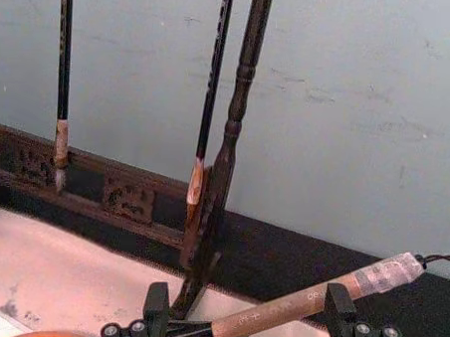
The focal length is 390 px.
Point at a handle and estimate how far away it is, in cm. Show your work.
Location: (378, 277)
Opposite edges: (312, 286), (321, 310)
Apparent size = sqrt((321 - 312)^2 + (310 - 286)^2) = 26 px
Physical size: about 1.3 cm
Depth = focal length * physical size / apparent size = 390 * 1.3 / 26 = 19.5 cm
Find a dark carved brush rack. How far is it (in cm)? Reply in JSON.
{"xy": [130, 198], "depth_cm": 33.7}
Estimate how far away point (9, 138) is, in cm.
35.3
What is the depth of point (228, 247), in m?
0.44
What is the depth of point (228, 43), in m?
0.45
